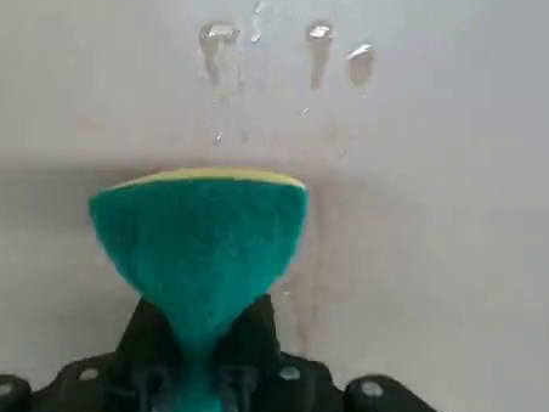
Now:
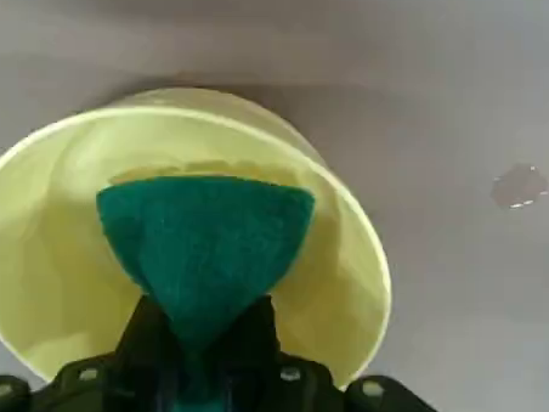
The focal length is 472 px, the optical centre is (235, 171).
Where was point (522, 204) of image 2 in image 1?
out of view
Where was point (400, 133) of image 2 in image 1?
out of view
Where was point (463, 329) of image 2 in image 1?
out of view
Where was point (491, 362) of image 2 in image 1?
out of view
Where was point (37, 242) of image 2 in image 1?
out of view
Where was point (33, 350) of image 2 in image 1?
out of view
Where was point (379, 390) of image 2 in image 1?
on the gripper
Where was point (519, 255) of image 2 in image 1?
out of view
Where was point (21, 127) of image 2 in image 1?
out of view
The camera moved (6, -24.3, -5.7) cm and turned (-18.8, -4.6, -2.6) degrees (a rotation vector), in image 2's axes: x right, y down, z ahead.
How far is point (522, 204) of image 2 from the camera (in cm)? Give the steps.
In image 1: out of view, so can't triangulate
Depth ~ 16.0 cm
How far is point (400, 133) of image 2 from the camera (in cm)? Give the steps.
In image 1: out of view, so can't triangulate
Depth ~ 15.1 cm
